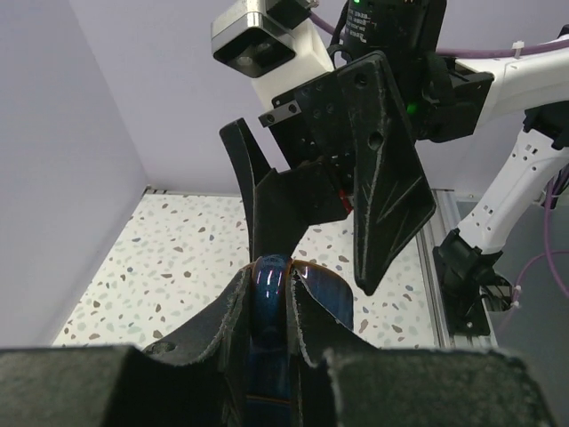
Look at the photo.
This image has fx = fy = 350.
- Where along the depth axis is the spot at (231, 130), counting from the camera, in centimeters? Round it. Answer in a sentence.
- Relative to the camera, the spot at (231, 130) sits at a depth of 25 cm.
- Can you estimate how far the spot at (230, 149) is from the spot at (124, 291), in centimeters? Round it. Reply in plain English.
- Straight-line distance, the spot at (124, 291) to the spot at (230, 149): 60 cm.
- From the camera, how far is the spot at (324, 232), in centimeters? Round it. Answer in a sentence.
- The range from the camera to the spot at (324, 232) is 81 cm.
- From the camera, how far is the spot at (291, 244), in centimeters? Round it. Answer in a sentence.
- Seen from the camera, the spot at (291, 244) lies at a depth of 26 cm.
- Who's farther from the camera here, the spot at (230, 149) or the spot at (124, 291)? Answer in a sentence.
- Comparing the spot at (230, 149) with the spot at (124, 291), the object at greater depth is the spot at (124, 291).
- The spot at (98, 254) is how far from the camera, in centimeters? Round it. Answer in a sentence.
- The photo places the spot at (98, 254) at a depth of 79 cm.
